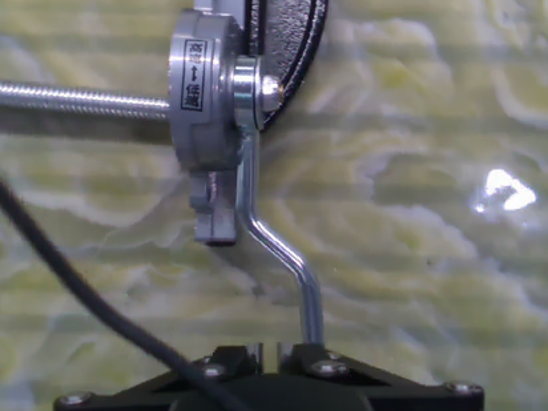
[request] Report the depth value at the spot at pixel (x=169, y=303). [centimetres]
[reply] 34.4 centimetres
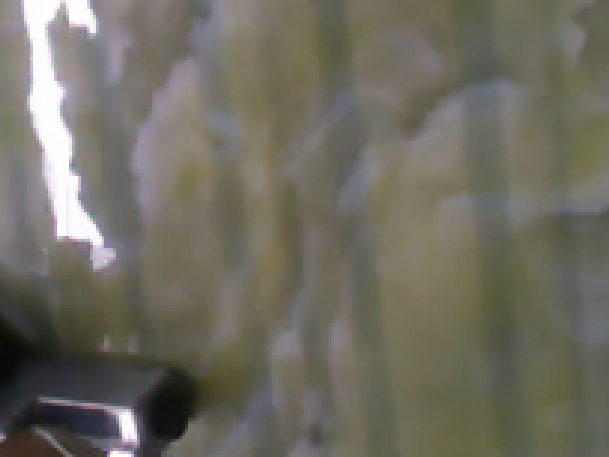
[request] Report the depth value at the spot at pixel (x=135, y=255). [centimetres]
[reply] 43.5 centimetres
